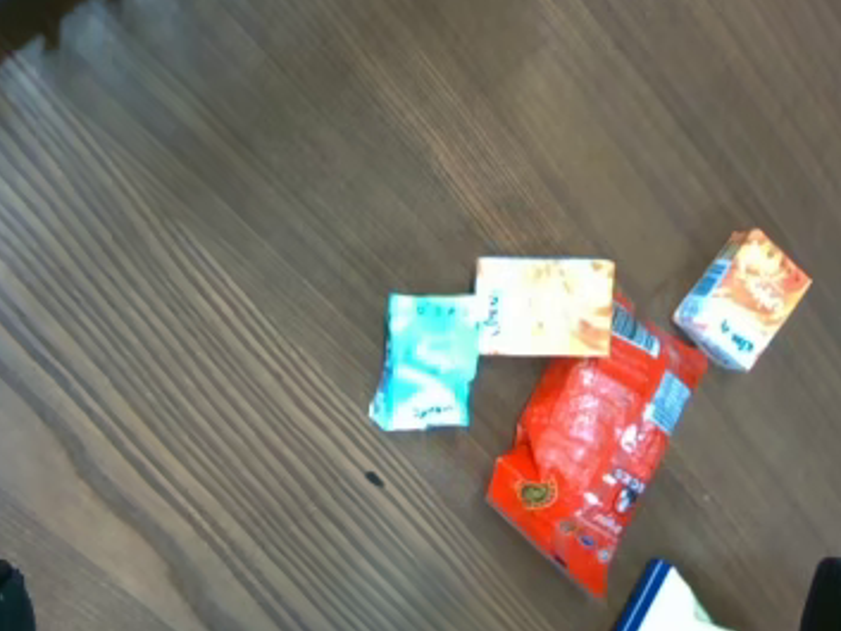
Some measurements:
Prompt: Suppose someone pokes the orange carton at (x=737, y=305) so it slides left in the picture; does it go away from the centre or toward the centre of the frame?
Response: Toward the centre.

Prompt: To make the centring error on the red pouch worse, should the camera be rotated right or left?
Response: Left.

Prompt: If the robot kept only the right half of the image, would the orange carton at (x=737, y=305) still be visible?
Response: Yes.

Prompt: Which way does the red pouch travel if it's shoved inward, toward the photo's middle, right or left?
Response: Left.

